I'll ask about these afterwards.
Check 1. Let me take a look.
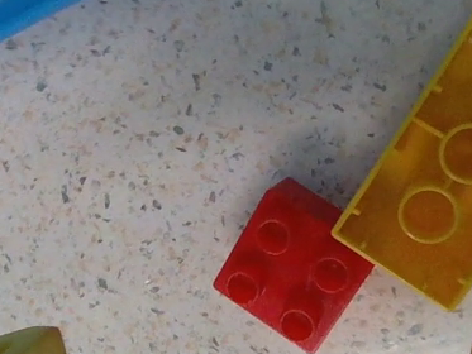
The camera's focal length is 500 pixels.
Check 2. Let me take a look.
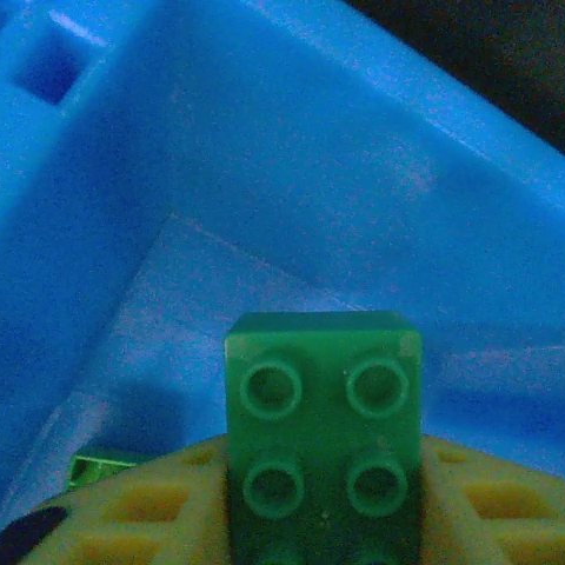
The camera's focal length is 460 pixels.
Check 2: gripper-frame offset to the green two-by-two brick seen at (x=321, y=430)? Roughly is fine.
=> Move 0 centimeters left, 2 centimeters up and 1 centimeter back.
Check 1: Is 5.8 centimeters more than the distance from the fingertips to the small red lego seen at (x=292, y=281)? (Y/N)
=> Y
